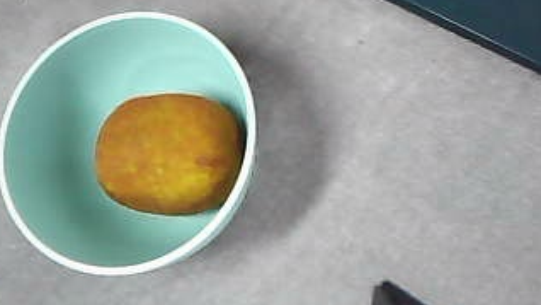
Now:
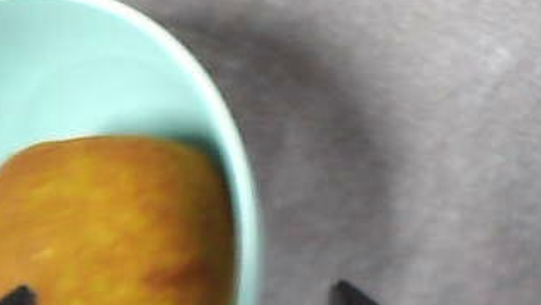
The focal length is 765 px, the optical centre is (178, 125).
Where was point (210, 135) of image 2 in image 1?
[235, 102]
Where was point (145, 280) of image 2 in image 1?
[196, 161]
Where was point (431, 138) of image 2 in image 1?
[349, 120]
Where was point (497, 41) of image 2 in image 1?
[389, 74]
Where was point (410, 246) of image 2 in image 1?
[331, 174]
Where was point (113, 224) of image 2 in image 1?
[183, 136]
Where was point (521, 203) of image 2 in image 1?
[390, 157]
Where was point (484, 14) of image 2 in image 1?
[384, 59]
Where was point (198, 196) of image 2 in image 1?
[226, 130]
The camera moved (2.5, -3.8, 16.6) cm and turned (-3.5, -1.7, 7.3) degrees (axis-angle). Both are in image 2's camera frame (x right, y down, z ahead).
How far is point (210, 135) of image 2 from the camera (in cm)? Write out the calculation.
Same point in image 1: (235, 102)
Lens distortion: small
Without the rotation = (235, 102) rotated by (3.5, 1.7, -7.3) degrees = (252, 47)
Parallax in y = 47 − 135 = -88 px
Pixels from centre = 47 − 125 = -78 px
Depth = (focal length × move down − pixels from centre × move ahead) ÷ parallax = (765 × (-3.8) − (-78) × 16.6) ÷ (-88) = (-2907 − (-1294.8)) ÷ (-88) = -1612.2 ÷ (-88) = 18.3 cm
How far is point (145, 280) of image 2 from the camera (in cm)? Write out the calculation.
Same point in image 1: (196, 161)
Lens distortion: small
Without the rotation = (196, 161) rotated by (3.5, 1.7, -7.3) degrees = (220, 110)
Parallax in y = 110 − 280 = -170 px
Pixels from centre = 110 − 125 = -15 px
Depth = (focal length × move down − pixels from centre × move ahead) ÷ parallax = (765 × (-3.8) − (-15) × 16.6) ÷ (-170) = (-2907 − (-249)) ÷ (-170) = -2658 ÷ (-170) = 15.6 cm
